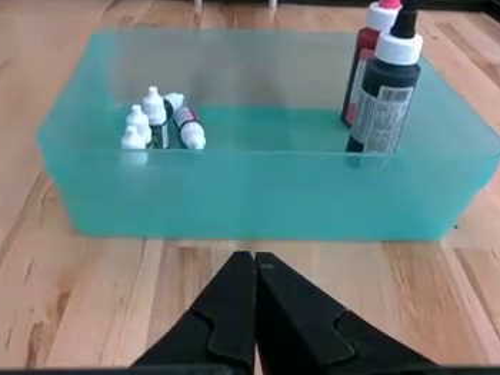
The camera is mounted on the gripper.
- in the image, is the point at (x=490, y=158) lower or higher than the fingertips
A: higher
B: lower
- A
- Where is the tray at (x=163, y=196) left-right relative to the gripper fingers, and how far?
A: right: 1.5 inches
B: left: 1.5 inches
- B
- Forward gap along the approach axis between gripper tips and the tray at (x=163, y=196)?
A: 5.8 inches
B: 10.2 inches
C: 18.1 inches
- A
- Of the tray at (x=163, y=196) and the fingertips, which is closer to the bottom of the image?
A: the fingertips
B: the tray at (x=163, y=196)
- A
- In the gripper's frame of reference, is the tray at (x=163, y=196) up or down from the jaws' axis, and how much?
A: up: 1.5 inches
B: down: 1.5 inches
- B
